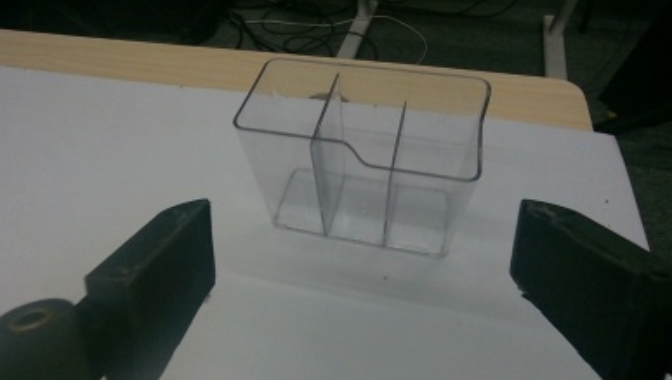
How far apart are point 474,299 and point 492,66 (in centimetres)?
135.6

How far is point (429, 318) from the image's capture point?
0.233 m

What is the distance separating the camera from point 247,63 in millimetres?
440

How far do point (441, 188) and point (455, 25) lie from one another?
1.579m

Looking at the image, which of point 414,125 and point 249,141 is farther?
point 414,125

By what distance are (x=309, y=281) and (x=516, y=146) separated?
202 millimetres

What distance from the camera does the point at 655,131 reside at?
1.096 metres

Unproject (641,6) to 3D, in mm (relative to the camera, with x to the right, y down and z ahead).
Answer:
(1249, -753, 1576)

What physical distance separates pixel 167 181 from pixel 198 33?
4.644ft

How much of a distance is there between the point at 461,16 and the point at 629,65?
0.733m

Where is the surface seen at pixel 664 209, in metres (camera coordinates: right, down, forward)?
(0.816, 0.048, 0.951)

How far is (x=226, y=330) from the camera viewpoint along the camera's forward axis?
234 millimetres

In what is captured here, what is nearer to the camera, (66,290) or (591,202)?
(66,290)

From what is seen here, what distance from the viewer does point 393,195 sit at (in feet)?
0.709

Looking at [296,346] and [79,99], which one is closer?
[296,346]

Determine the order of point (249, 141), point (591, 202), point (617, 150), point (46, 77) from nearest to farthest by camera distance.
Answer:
point (249, 141) < point (591, 202) < point (617, 150) < point (46, 77)

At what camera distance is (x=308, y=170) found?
0.217 meters

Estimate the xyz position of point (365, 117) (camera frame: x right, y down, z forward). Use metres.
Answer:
(0.019, -0.046, 0.242)

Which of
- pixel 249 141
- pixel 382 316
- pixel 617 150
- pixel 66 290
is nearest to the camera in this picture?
pixel 249 141

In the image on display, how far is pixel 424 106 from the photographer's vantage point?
0.227m

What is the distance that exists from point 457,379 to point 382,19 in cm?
163.3

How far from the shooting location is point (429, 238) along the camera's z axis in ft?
0.799

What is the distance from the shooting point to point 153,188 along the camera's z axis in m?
0.306
